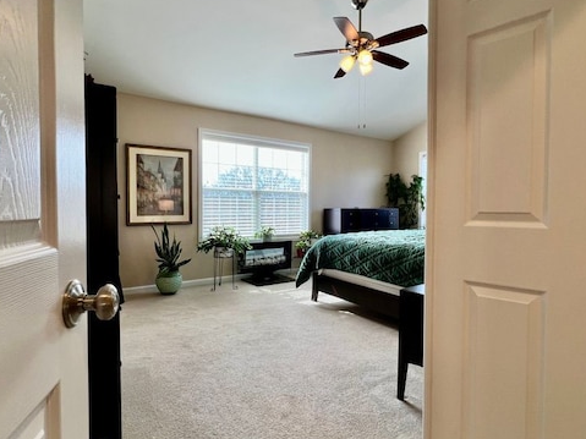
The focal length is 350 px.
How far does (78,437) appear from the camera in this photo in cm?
64

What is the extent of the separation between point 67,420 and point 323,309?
11.1 feet

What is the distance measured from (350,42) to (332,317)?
2576mm

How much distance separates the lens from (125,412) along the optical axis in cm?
193

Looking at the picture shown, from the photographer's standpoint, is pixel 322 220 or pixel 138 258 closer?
pixel 138 258

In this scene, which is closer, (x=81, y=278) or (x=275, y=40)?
(x=81, y=278)

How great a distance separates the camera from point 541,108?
3.35 feet

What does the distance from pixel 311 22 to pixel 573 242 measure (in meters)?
3.31

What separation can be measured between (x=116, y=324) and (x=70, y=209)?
0.87 metres

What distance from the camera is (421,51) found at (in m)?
4.39

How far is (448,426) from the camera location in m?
1.25

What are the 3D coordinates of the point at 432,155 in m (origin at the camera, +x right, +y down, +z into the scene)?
(0.50, -0.23, 1.27)

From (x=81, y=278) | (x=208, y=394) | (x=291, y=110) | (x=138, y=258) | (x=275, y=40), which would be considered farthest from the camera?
(x=291, y=110)

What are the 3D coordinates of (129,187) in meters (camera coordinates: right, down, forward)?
(-2.06, -0.40, 4.48)

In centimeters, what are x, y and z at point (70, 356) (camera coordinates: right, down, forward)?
(-39, 24, 62)

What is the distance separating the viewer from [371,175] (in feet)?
23.0

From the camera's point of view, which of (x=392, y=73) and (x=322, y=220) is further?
(x=322, y=220)

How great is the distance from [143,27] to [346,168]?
4164mm

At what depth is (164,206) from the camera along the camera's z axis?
188 inches

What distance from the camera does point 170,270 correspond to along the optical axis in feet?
14.8

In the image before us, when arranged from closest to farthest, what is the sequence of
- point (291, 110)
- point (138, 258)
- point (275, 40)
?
point (275, 40) → point (138, 258) → point (291, 110)

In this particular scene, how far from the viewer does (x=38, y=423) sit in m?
0.52

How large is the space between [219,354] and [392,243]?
5.83 feet
